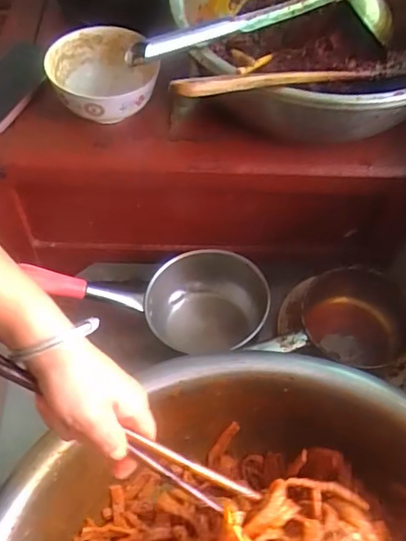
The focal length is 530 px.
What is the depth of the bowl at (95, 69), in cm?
64.6
